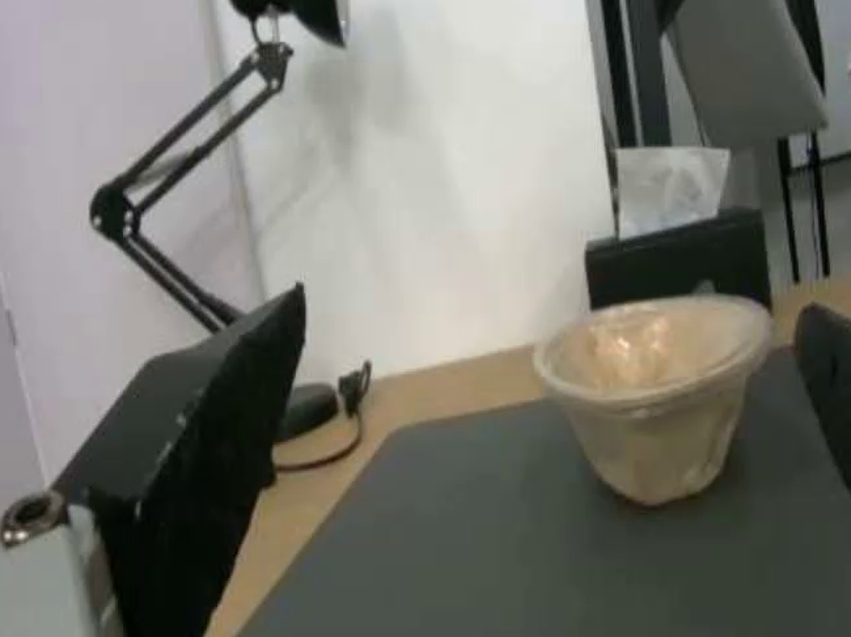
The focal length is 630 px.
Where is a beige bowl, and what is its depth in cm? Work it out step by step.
Location: (677, 391)
Endpoints: (577, 435), (770, 344)
Span in the image = √((770 − 577)² + (435 − 344)²) = 213 px
Actual span ≈ 11.4 cm
Depth = focal length × actual span / span in the image = 630 × 11.4 / 213 = 33.7 cm
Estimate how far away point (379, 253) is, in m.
0.93
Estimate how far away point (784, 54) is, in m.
1.70
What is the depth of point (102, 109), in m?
0.97
